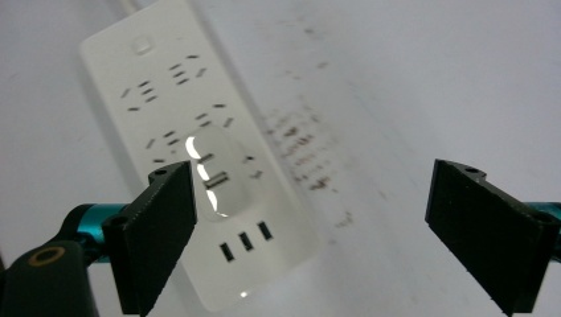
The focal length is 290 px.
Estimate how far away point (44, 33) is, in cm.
24.3
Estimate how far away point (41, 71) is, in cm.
23.8
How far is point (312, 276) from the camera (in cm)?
20.8
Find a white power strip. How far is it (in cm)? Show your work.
Pixel: (176, 103)
Edge pixels: (128, 17), (267, 280)
Span in pixels = √((267 − 128)² + (280 − 17)²) = 297 px
Real span ≈ 21.0 cm
Depth = focal length × real span ÷ span in pixels = 290 × 21.0 ÷ 297 = 20.5 cm
